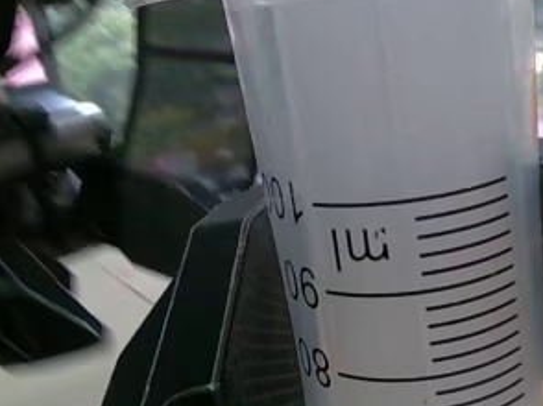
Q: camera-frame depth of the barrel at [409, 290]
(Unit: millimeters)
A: Approximately 82mm
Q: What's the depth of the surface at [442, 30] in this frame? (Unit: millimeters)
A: Approximately 75mm
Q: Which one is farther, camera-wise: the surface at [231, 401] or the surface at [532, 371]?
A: The surface at [532, 371]
